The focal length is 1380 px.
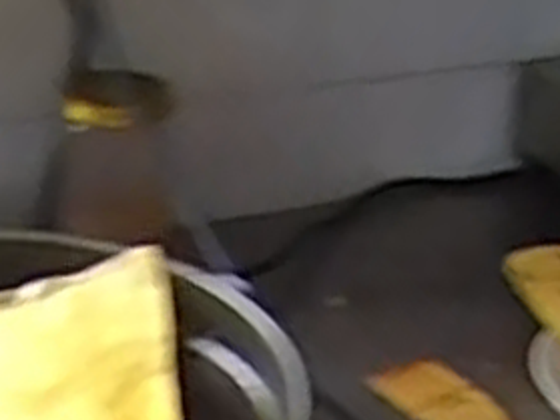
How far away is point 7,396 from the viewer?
0.773 m

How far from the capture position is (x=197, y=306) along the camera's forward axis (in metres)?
0.843

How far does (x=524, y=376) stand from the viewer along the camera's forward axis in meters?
0.929

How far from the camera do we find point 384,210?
131.4 cm

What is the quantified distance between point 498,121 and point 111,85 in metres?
0.425

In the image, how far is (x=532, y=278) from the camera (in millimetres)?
988

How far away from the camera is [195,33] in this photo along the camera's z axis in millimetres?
1339

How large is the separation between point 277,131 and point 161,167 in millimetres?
357

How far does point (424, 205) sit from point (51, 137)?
419 millimetres

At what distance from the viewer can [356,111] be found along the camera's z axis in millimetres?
1278

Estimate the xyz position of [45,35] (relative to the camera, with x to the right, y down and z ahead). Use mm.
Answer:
(-171, -127, 992)

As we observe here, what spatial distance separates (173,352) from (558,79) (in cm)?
50.8

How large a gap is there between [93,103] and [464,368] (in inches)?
12.67

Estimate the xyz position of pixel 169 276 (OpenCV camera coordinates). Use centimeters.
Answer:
(-6.8, 4.1, 85.4)

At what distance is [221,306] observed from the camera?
0.832 meters

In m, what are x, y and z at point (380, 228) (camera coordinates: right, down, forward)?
(0.094, 0.017, 1.308)

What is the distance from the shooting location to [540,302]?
0.977m
